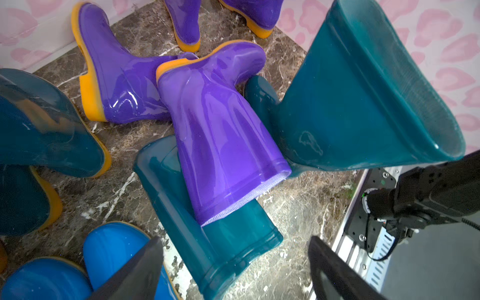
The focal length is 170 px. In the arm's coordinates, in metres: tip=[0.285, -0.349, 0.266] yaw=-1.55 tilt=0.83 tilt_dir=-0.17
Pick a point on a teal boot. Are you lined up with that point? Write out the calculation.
Teal boot: at (161, 187)
Where the gripper would land, going straight down: (212, 225)
Gap right in the image ≈ -0.071 m
Gap up in the image ≈ 0.046 m
Image right, in the arm's axes = (cos(yaw), sin(yaw)) = (cos(-1.55), sin(-1.55)) = (0.021, -1.000)
Image up, in the arm's axes = (-sin(yaw), cos(yaw)) = (1.000, 0.021)
Move = gap right × image right + gap up × image up = -0.071 × (0.021, -1.000) + 0.046 × (1.000, 0.021) = (0.045, 0.072) m
New position = tip + move = (0.285, -0.349) + (0.045, 0.072) = (0.330, -0.277) m
Length of the move = √(0.045² + 0.072²) = 0.085 m
Lined up (within 0.02 m)? 0.085 ≥ 0.02, so no
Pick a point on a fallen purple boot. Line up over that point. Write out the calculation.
Fallen purple boot: at (221, 145)
Where the gripper would land, going straight down: (212, 225)
Gap right in the image ≈ 0.005 m
Gap up in the image ≈ 0.099 m
Image right, in the arm's axes = (cos(yaw), sin(yaw)) = (cos(-1.55), sin(-1.55)) = (0.021, -1.000)
Image up, in the arm's axes = (-sin(yaw), cos(yaw)) = (1.000, 0.021)
Move = gap right × image right + gap up × image up = 0.005 × (0.021, -1.000) + 0.099 × (1.000, 0.021) = (0.099, -0.003) m
New position = tip + move = (0.285, -0.349) + (0.099, -0.003) = (0.384, -0.352) m
Length of the move = √(0.099² + (-0.003)²) = 0.099 m
Lined up before the move (within 0.02 m)? 0.099 ≥ 0.02, so no
